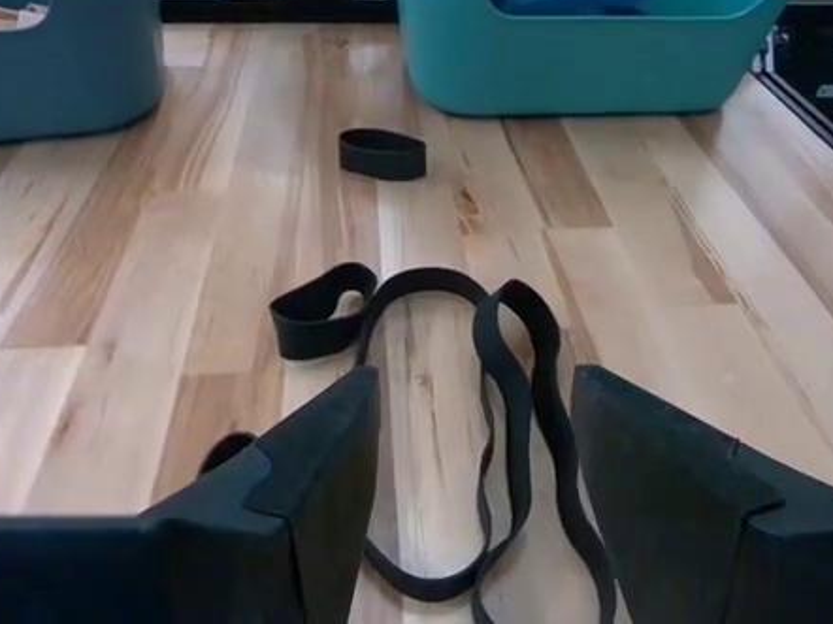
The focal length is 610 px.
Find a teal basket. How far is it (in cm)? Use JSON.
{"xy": [496, 65], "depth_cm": 39.1}
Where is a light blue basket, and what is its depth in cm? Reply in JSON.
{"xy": [57, 78], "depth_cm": 35.5}
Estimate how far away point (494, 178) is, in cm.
37.7
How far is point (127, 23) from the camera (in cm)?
36.2
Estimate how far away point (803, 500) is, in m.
0.061
